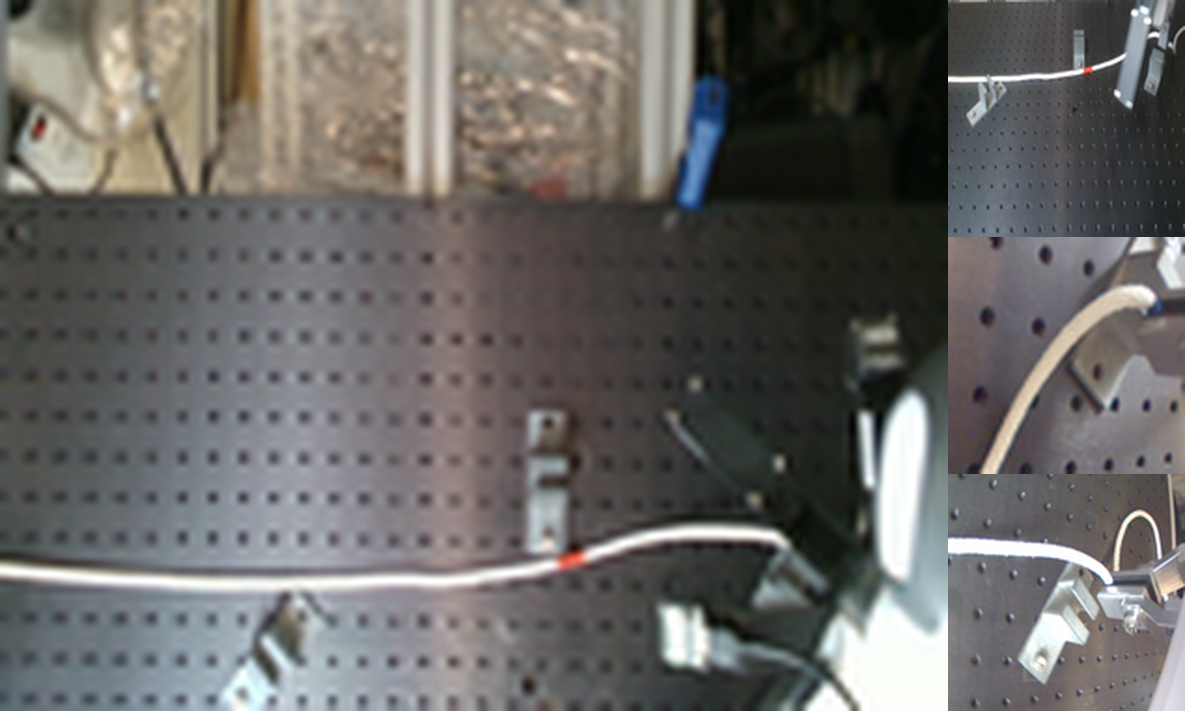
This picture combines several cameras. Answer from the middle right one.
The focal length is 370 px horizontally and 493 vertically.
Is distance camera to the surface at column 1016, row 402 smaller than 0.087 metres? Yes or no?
no
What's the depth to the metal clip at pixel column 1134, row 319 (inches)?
6.5
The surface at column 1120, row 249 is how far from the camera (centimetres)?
18.5
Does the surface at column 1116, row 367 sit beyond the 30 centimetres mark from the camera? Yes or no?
no
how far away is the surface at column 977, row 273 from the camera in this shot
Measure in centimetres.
14.3
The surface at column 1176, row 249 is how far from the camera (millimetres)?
205
